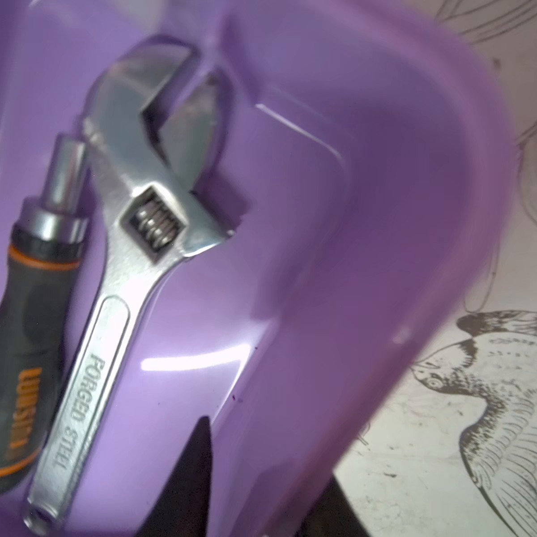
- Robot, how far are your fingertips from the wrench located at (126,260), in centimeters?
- about 7.0 cm
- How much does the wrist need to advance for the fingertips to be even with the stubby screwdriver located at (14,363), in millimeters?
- about 23 mm
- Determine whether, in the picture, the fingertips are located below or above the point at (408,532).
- above
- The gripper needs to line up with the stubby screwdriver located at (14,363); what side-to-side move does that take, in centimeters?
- 8.9 cm to the left
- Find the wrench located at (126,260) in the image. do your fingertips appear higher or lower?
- lower
